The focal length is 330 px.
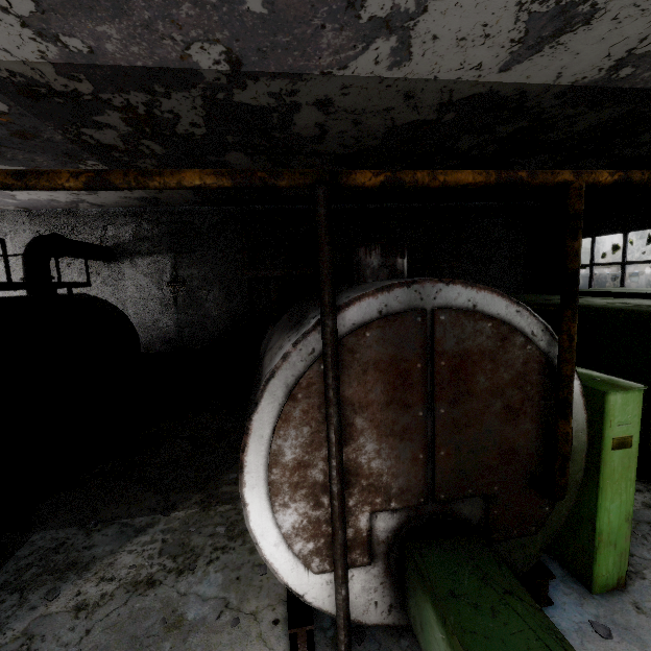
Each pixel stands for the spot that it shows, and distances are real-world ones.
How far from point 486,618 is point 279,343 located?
9.23 feet

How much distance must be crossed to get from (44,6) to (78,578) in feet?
22.7

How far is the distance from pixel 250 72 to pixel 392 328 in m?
4.65

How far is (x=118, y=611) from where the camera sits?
13.0ft

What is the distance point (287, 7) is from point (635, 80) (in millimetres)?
6115

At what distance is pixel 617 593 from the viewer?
387cm

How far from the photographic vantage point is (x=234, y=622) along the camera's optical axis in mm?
3751

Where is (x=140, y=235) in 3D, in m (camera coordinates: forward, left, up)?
(13.23, 7.30, 3.55)

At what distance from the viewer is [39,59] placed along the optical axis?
14.9 ft

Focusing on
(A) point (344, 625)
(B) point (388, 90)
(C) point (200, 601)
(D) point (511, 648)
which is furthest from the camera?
(B) point (388, 90)

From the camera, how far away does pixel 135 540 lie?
5.06m

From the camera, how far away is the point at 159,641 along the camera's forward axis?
11.9 feet

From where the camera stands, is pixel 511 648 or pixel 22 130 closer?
pixel 511 648

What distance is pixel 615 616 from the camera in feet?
11.9

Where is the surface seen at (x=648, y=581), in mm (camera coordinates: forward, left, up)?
(3992, -3885, -3081)

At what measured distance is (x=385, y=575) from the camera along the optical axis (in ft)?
11.1

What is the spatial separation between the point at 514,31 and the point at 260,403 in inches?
225

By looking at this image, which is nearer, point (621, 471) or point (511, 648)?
point (511, 648)

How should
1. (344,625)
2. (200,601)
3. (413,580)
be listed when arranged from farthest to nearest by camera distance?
(200,601) → (413,580) → (344,625)

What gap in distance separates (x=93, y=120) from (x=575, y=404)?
8.77 m

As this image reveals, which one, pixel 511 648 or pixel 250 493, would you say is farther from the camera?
pixel 250 493

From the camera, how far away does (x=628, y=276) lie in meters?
16.9

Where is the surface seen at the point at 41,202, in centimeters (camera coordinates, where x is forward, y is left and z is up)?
(1173, 993, 428)
